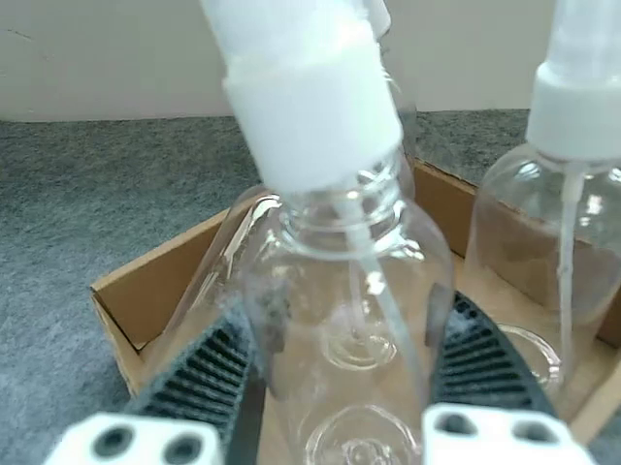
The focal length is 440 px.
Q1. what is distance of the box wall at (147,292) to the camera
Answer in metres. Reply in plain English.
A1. Roughly 0.186 m from the viewpoint.

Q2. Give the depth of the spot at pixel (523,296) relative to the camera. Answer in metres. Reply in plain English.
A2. It's about 0.136 m away.

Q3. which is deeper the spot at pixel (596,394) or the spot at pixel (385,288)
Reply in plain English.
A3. My answer is the spot at pixel (596,394).

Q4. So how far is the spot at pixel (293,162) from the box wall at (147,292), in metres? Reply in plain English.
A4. I'd say 0.143 m.

